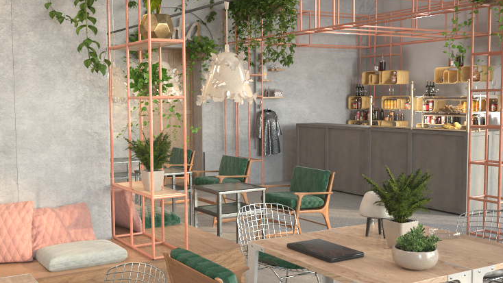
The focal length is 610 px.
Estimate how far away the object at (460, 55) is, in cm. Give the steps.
Edge pixels: (461, 44), (459, 67)
True size ≈ 41.7 cm
Size in the image = sqrt((461 - 459)^2 + (67 - 44)^2) = 23 px
Distance from the camera = focal length * true size / size in the image = 610 * 41.7 / 23 = 1106.0 cm
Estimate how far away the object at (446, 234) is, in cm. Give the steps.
Edge pixels: (428, 231), (460, 236)
True size ≈ 21.8 cm
Size in the image = sqrt((460 - 428)^2 + (236 - 231)^2) = 32 px
Distance from the camera = focal length * true size / size in the image = 610 * 21.8 / 32 = 415.6 cm
